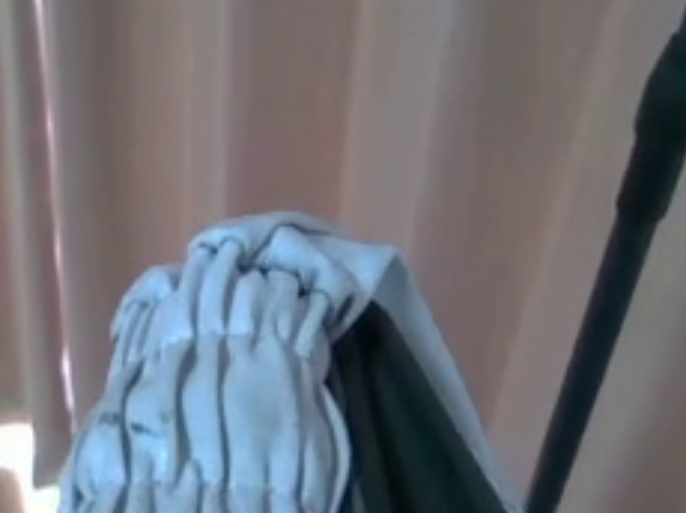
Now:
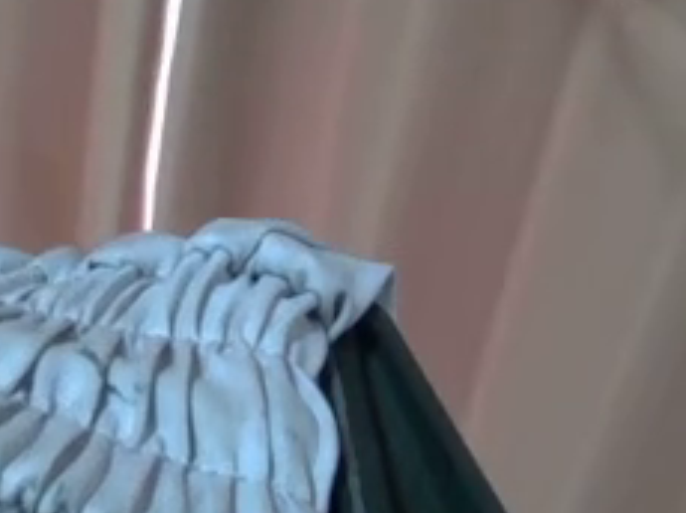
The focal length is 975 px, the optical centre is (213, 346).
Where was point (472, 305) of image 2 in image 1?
[325, 89]
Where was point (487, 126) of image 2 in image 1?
out of view
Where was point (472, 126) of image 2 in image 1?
out of view
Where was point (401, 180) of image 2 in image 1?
out of view
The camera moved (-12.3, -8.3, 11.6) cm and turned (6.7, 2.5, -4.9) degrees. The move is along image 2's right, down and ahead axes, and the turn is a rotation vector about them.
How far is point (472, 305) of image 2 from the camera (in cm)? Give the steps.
Same point in image 1: (325, 89)
Lens distortion: small
Without the rotation = (325, 89) rotated by (-6.7, -2.5, 4.9) degrees = (296, 217)
Shift in x = 296 − 472 = -176 px
Pixels from centre = 296 − 213 = 83 px
Depth = (focal length × move right − pixels from centre × move ahead) / shift = (975 × (-12.3) − 83 × 11.6) / (-176) = (-11992.5 − 962.8) / (-176) = -12955.3 / (-176) = 73.6 cm
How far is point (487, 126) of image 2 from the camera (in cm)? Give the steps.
Same point in image 1: out of view, so can't triangulate
Estimated depth ≈ 66.5 cm
